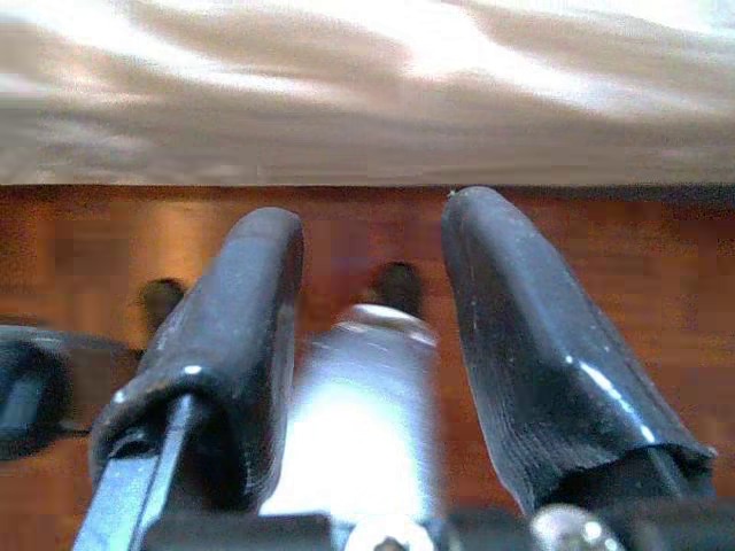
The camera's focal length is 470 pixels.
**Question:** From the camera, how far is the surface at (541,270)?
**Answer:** 2.6 inches

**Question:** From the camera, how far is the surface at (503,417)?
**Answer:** 2.7 inches

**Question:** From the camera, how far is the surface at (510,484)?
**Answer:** 2.7 inches

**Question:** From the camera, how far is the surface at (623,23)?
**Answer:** 8.4 inches

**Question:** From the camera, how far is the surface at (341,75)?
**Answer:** 9.8 inches

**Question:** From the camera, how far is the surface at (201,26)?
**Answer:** 9.5 inches

